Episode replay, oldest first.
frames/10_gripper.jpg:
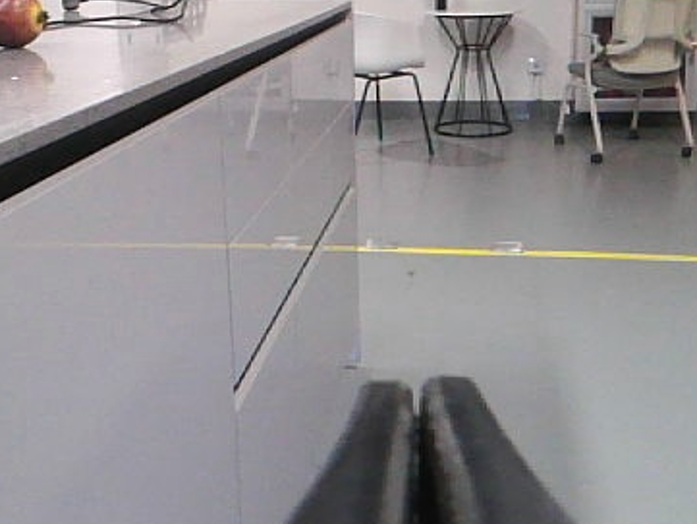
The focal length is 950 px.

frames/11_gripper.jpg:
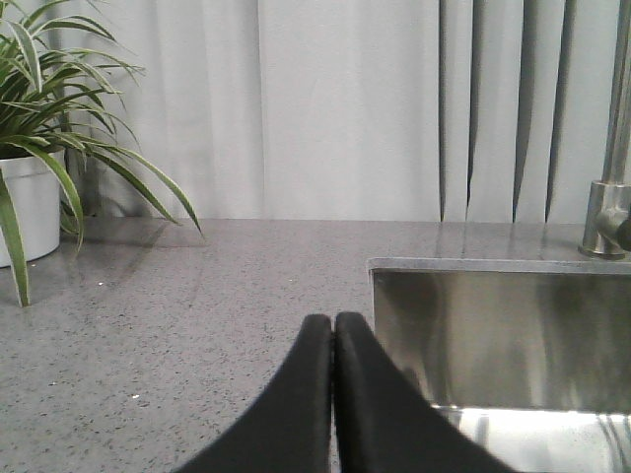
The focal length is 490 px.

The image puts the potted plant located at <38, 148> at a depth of 0.55 meters.
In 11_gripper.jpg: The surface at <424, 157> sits 0.73 meters from the camera.
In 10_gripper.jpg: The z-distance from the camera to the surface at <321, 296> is 1.89 meters.
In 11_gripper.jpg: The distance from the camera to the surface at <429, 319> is 0.60 meters.
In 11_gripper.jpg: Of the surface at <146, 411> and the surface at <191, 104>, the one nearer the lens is the surface at <146, 411>.
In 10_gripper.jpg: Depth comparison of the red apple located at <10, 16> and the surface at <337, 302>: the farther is the surface at <337, 302>.
